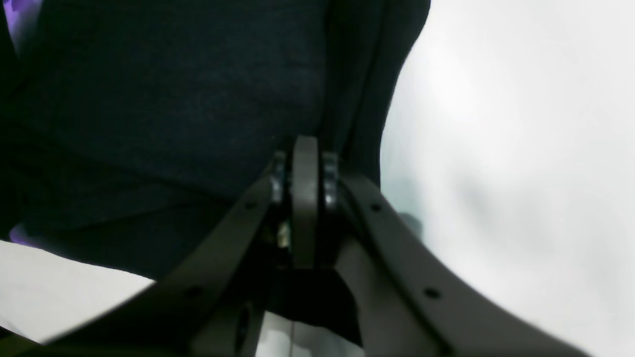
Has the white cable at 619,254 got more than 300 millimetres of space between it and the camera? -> No white cable in view
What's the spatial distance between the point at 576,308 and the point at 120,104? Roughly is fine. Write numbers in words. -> Two hundred eighty-six millimetres
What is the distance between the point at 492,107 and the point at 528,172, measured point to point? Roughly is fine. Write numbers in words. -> Forty-two millimetres
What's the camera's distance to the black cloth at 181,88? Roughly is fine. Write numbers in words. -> One hundred fifty-nine millimetres
